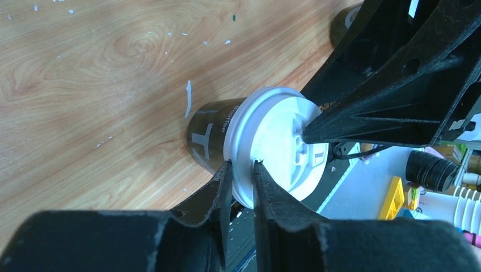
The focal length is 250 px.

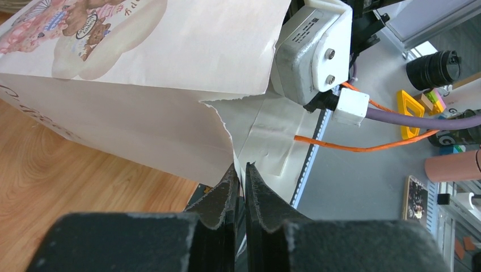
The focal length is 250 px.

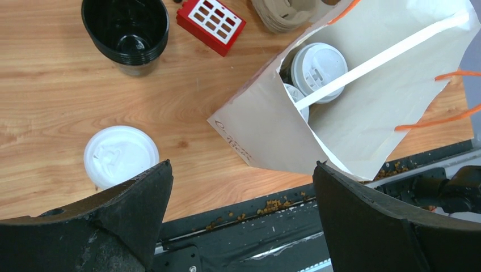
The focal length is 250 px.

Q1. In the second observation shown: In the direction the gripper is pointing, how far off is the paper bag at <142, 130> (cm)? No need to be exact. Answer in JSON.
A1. {"value_cm": 2}

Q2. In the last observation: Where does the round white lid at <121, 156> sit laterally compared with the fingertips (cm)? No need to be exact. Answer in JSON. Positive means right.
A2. {"right_cm": -17}

